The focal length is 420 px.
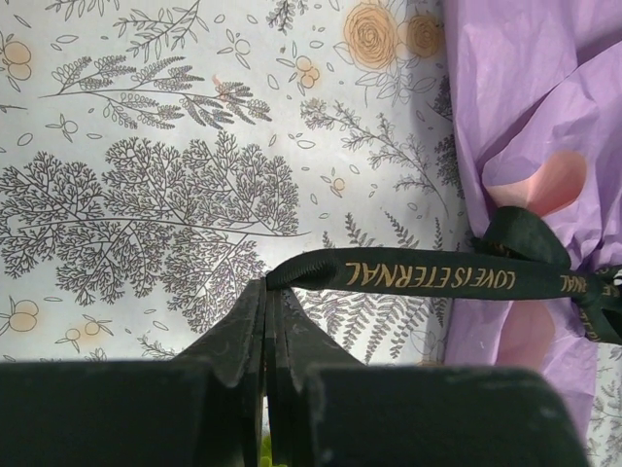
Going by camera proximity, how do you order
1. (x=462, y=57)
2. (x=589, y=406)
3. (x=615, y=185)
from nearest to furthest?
(x=462, y=57)
(x=615, y=185)
(x=589, y=406)

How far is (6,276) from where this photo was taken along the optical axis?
178mm

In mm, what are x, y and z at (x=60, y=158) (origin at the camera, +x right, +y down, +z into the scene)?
(-116, -35, 184)

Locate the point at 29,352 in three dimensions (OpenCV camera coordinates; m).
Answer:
(-0.132, 0.056, 0.184)

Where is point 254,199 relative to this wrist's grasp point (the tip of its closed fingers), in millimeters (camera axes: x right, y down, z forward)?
(-18, -39, 83)

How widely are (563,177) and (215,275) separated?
0.677 feet

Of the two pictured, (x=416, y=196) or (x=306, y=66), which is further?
(x=416, y=196)

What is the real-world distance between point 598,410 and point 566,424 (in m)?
0.47

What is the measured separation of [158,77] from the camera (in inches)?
7.95

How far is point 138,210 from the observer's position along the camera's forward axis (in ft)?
0.66

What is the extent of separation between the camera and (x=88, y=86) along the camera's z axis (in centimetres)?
18.8

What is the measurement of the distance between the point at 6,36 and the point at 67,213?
80 millimetres

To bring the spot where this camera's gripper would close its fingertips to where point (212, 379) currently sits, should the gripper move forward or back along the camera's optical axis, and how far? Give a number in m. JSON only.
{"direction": "back", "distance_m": 0.111}

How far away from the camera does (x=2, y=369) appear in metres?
0.03

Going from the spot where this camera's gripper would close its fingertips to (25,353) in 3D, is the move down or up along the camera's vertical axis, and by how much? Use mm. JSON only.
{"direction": "down", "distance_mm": 36}

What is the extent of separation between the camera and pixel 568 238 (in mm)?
272

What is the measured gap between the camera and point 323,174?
250 millimetres

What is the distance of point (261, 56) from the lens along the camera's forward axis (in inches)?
8.92

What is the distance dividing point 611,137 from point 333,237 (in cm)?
20.8

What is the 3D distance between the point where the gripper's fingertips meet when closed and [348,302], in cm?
12.5

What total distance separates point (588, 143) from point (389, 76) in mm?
141

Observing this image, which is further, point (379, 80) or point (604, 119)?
point (604, 119)

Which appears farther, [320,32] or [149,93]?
[320,32]

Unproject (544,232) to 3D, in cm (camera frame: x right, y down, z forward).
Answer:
(13.7, -0.1, 25.6)

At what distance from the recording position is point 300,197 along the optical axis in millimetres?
244

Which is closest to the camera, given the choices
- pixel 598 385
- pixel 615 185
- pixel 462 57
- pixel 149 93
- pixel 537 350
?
pixel 149 93
